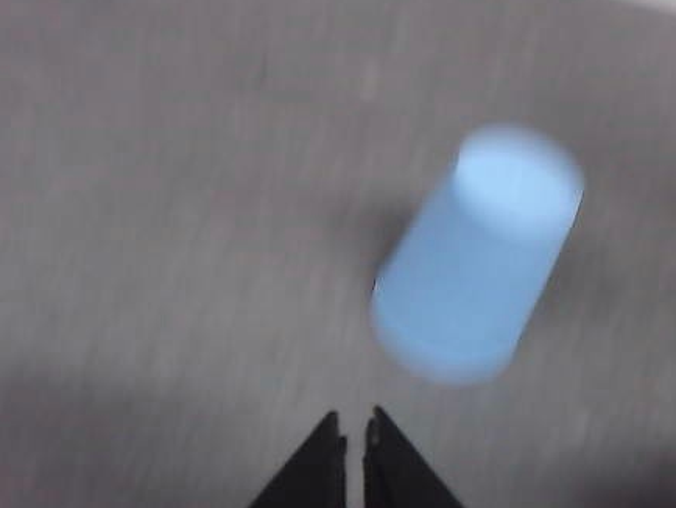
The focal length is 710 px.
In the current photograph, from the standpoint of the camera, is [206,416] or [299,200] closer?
[206,416]

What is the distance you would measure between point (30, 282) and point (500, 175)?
241 mm

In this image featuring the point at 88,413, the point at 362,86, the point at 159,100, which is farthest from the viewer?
the point at 362,86

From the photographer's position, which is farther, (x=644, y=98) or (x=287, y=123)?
(x=644, y=98)

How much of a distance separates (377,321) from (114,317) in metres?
0.138

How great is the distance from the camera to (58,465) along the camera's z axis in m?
0.309

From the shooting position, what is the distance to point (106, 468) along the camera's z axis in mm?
312

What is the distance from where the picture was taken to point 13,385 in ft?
1.079

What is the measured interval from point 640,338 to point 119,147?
13.35 inches

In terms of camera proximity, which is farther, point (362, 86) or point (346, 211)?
point (362, 86)

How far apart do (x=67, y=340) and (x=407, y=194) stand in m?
0.227

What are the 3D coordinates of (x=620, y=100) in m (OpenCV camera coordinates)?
(0.238, -0.129, 0.594)

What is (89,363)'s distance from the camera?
0.343 metres

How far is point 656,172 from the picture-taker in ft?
1.762

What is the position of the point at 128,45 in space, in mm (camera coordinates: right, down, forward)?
(-148, -147, 508)

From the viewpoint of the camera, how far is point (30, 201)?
0.402m

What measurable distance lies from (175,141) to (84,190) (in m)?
0.069

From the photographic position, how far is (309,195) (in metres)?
0.448

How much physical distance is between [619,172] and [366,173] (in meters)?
0.200

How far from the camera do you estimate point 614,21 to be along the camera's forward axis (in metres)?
0.688

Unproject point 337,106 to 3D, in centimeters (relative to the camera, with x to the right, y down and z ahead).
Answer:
(0.0, -10.6, 51.1)

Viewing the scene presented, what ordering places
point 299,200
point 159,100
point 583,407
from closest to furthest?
point 583,407
point 299,200
point 159,100

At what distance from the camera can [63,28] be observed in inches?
19.90
